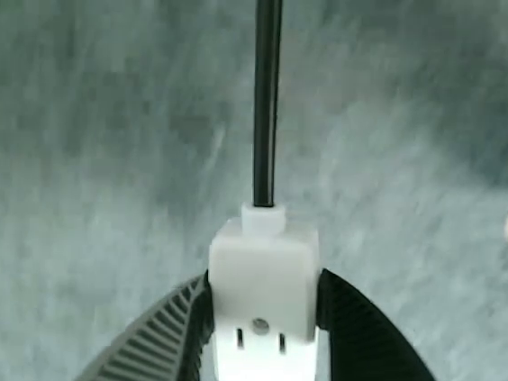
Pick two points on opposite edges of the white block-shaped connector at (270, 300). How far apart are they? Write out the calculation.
Real span ≈ 2.9 cm
Opposite edges: (213, 298), (316, 302)
Apparent span = √((316 - 213)² + (302 - 298)²) = 103 px
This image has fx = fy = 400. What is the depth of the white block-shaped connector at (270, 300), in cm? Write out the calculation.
Depth = focal length × real span / apparent span = 400 × 2.9 / 103 = 11.3 cm
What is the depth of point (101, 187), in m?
0.18
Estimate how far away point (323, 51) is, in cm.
17.0
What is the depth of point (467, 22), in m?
0.17
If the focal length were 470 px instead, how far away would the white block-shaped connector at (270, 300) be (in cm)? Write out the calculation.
Depth = focal length × real span / apparent span = 470 × 2.9 / 103 = 13.2 cm
